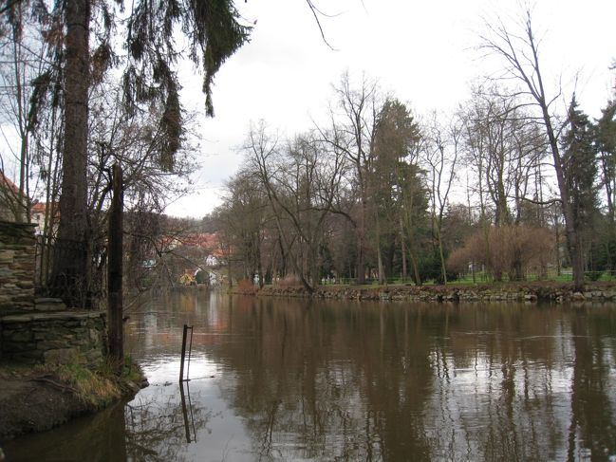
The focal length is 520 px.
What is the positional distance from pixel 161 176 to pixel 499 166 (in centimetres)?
2815

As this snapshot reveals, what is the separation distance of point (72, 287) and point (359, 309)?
21381 mm

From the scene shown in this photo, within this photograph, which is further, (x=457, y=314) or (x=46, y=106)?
(x=457, y=314)

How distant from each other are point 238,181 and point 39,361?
4352 cm

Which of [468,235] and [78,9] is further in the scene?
[468,235]

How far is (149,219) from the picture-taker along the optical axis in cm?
1064

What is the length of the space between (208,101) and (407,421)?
6197 millimetres

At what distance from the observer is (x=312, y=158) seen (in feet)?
151

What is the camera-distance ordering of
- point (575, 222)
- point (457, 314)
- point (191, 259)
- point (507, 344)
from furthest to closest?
point (575, 222)
point (457, 314)
point (507, 344)
point (191, 259)

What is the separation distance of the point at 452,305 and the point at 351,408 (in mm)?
22518

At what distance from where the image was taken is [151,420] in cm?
757

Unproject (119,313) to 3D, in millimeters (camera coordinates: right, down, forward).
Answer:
(-3393, 1484, 9269)

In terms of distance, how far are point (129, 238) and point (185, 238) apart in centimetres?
115

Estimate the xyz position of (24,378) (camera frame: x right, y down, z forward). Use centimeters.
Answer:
(-399, 207, 725)

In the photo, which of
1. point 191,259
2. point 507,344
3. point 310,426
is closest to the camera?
point 310,426

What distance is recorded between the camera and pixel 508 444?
19.8 ft

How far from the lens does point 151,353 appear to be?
549 inches

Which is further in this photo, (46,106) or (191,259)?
(191,259)

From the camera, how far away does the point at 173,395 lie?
912cm

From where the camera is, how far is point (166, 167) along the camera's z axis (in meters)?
10.6

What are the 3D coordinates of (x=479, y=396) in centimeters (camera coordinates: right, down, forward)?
(278, 268, 836)

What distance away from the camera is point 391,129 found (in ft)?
122

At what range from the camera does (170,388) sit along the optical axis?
9643mm
